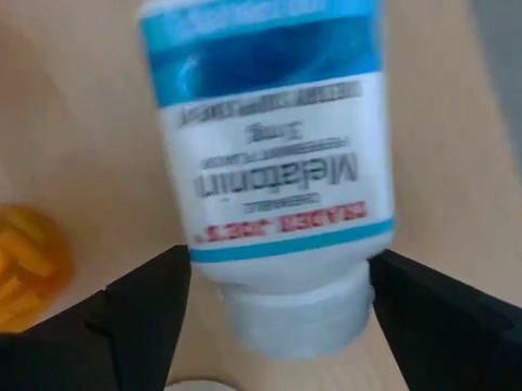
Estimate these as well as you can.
Suppose the camera sits at the origin with axes x right, y down, z forward. Where, in cm, is the white bottle?
0.4, -2.4, 6.9
